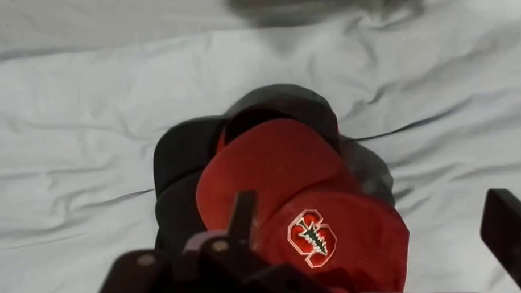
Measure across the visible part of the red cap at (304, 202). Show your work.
Real size ≈ 19.3 cm
Edges: (216, 154), (406, 258)
Size in the image = √((406 − 216)² + (258 − 154)²) = 217 px
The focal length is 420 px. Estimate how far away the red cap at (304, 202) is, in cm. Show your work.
Distance from the camera = focal length × real size / size in the image = 420 × 19.3 / 217 = 37.4 cm
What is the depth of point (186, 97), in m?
0.468
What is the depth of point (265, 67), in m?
0.449
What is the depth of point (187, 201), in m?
0.463
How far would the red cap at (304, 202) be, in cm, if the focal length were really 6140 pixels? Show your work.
Distance from the camera = focal length × real size / size in the image = 6140 × 19.3 / 217 = 546.1 cm
